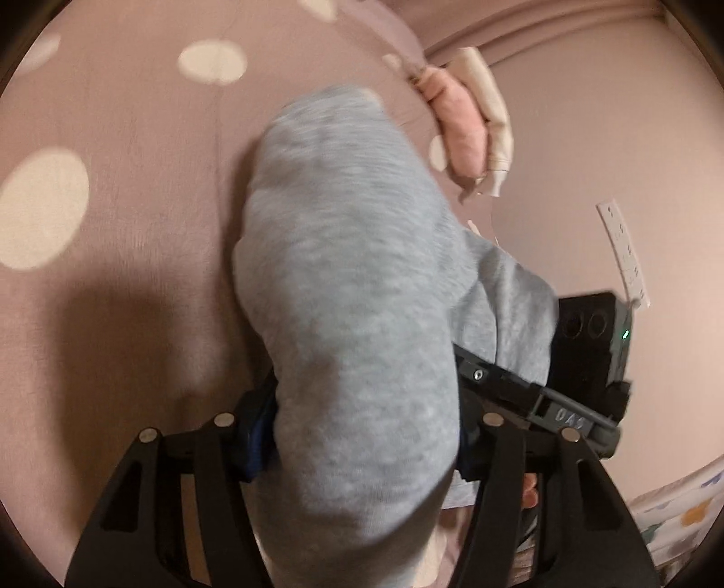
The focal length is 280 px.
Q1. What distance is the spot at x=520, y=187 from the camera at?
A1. Approximately 89.7 cm.

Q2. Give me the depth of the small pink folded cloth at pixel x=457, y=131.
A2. Approximately 38.2 cm.

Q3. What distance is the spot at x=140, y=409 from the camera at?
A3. Approximately 7.7 cm.

